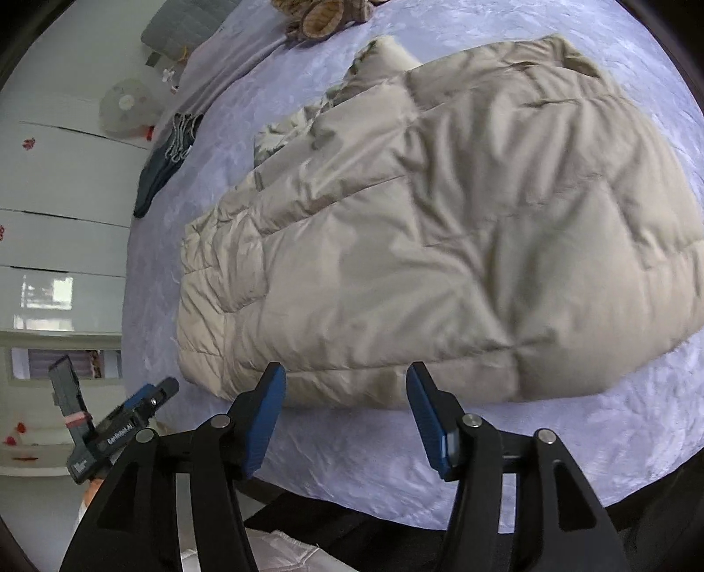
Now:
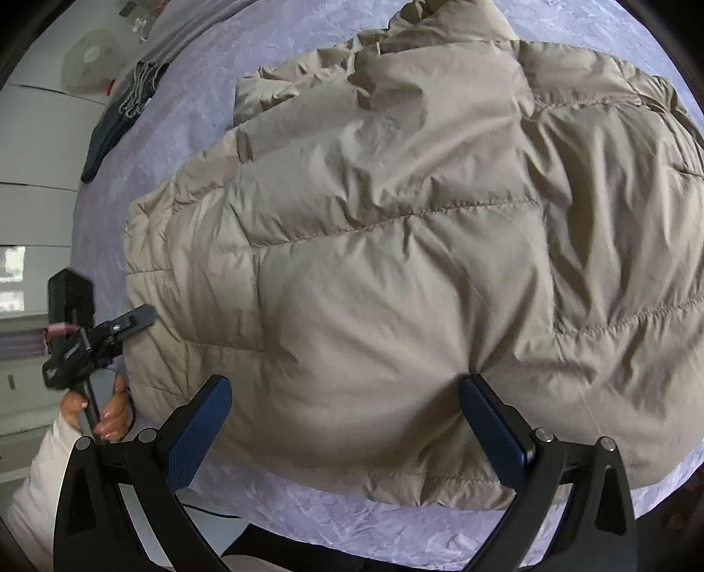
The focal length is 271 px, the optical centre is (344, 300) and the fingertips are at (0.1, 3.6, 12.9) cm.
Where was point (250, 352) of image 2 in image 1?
[259, 300]
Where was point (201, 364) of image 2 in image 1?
[235, 327]
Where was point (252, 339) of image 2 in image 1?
[260, 290]
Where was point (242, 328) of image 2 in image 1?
[255, 284]
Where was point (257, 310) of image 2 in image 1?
[263, 271]
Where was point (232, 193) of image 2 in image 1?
[251, 208]
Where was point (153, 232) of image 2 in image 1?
[204, 242]
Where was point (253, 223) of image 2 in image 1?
[261, 222]
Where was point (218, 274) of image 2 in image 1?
[244, 254]
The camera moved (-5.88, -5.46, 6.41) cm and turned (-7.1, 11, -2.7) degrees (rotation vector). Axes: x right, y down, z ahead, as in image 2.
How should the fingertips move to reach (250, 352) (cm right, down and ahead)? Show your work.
Match in image 1: (259, 300)
Lens distortion: small
Without the rotation = (259, 300) rotated by (7.1, -11, 2.7) degrees = (197, 259)
Shift in y = 259 - 352 = -93 px
Pixels from centre = 259 - 300 = -41 px
Depth = (focal length * move down - pixels from centre * move ahead) / shift = (271 * (-5.46) - (-41) * 6.41) / (-93) = (-1479.66 - (-262.81)) / (-93) = -1216.85 / (-93) = 13.1 cm
Right of the camera ≈ -4.8 cm
Down from the camera ≈ 2.7 cm
From the fingertips = (right, down, depth) - fingertips = (-4.8, 2.7, 13.1) - (0.1, 3.6, 12.9) = (-4.9, -0.9, 0.2) cm
Is that point where the fingertips would close? maybe
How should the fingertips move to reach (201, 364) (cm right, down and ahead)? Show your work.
Match in image 1: (235, 327)
Lens distortion: too large to triangulate
Estimated depth ≈ 16.2 cm
Right of the camera ≈ -9.7 cm
Down from the camera ≈ 4.4 cm
From the fingertips = (right, down, depth) - fingertips = (-9.7, 4.4, 16.2) - (0.1, 3.6, 12.9) = (-9.8, 0.8, 3.3) cm
Is that point where the fingertips would close? no
